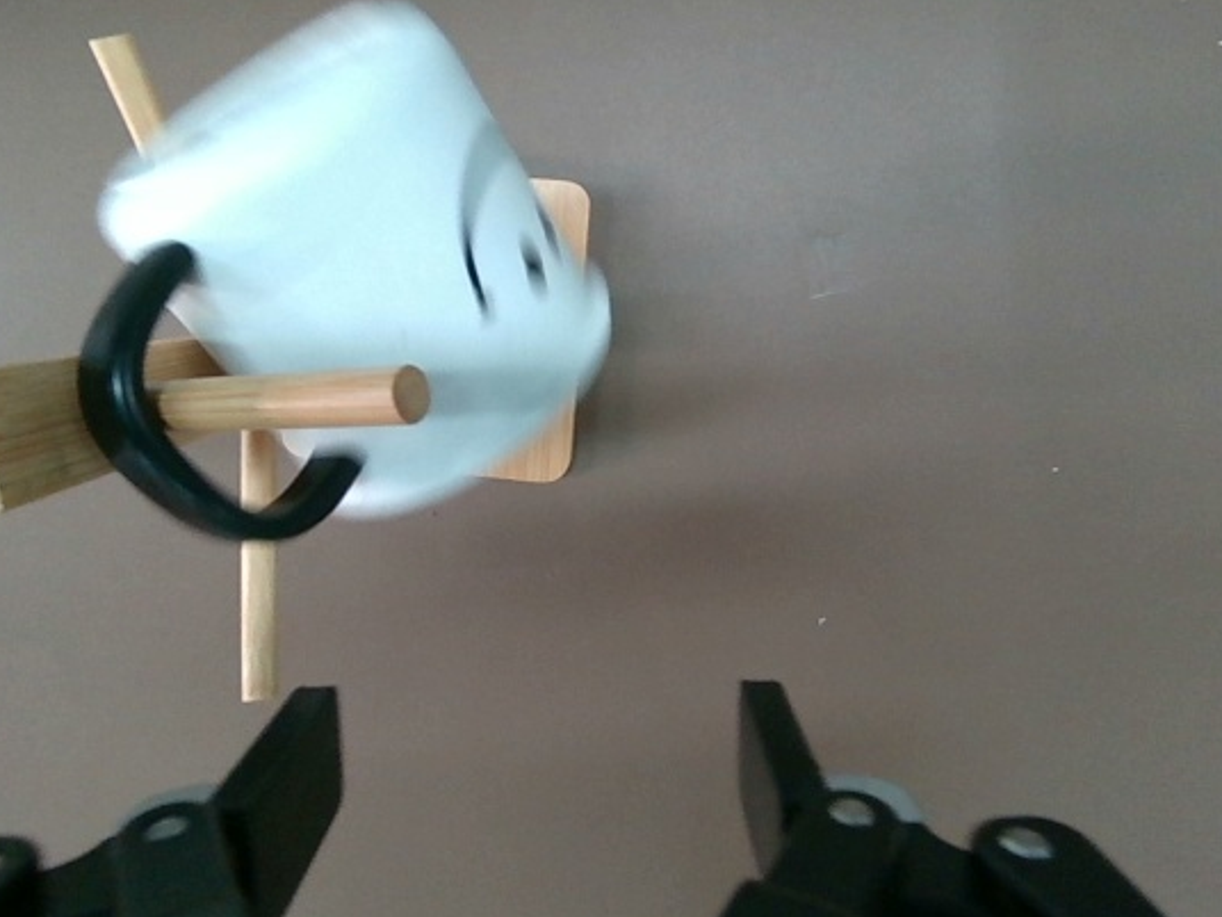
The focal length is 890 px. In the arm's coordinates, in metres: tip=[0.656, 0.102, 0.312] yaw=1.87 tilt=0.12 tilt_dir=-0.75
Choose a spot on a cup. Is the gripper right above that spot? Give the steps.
Cup: at (352, 263)
Where the gripper would land: (638, 416)
Offset right in the image ≈ -0.043 m
Offset up in the image ≈ 0.085 m
Image right, in the arm's axes = (cos(yaw), sin(yaw)) = (cos(1.87), sin(1.87)) = (-0.295, 0.956)
Image up, in the arm's axes = (-sin(yaw), cos(yaw)) = (-0.956, -0.295)
Move = offset right × image right + offset up × image up = -0.043 × (-0.295, 0.956) + 0.085 × (-0.956, -0.295) = (-0.069, -0.066) m
Goal = tip + move = (0.656, 0.102) + (-0.069, -0.066) = (0.587, 0.036) m
Length of the move = √((-0.069)² + (-0.066)²) = 0.095 m
Lined up (within 0.02 m)? 0.095 ≥ 0.02, so no
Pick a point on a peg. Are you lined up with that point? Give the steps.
Peg: at (308, 400)
Where the gripper would land: (638, 416)
Offset right in the image ≈ -0.037 m
Offset up in the image ≈ 0.062 m
Image right, in the arm's axes = (cos(yaw), sin(yaw)) = (cos(1.87), sin(1.87)) = (-0.295, 0.956)
Image up, in the arm's axes = (-sin(yaw), cos(yaw)) = (-0.956, -0.295)
Move = offset right × image right + offset up × image up = -0.037 × (-0.295, 0.956) + 0.062 × (-0.956, -0.295) = (-0.048, -0.054) m
Goal = tip + move = (0.656, 0.102) + (-0.048, -0.054) = (0.608, 0.048) m
Length of the move = √((-0.048)² + (-0.054)²) = 0.072 m
Lined up (within 0.02 m)? 0.072 ≥ 0.02, so no
